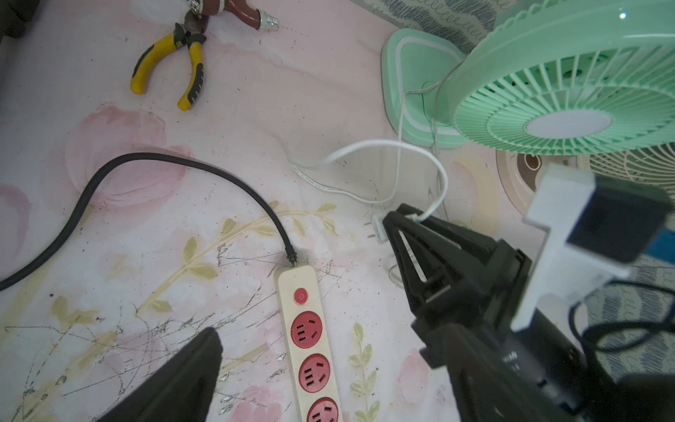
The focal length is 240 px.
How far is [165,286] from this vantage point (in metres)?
0.254

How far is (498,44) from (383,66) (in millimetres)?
233

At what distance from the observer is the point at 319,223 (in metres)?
0.320

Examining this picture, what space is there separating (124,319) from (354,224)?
0.898 ft

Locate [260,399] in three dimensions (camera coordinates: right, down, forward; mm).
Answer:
(-84, 206, 269)

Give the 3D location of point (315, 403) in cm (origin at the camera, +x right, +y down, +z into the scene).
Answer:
(-2.1, 20.9, 26.8)

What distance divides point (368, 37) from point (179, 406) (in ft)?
1.565

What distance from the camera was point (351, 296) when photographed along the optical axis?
0.320 meters

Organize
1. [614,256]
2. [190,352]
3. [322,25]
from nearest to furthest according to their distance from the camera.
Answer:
[190,352]
[614,256]
[322,25]

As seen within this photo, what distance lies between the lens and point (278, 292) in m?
0.285

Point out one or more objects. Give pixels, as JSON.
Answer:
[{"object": "white plug", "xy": [379, 229]}]

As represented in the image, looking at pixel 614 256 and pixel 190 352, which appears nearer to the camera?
pixel 190 352

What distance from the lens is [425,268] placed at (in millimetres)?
194

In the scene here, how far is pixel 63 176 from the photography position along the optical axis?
0.239 metres

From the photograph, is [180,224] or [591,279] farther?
[180,224]

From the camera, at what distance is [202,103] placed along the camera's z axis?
0.294 metres

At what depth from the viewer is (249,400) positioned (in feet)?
0.869

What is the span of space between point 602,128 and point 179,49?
453mm
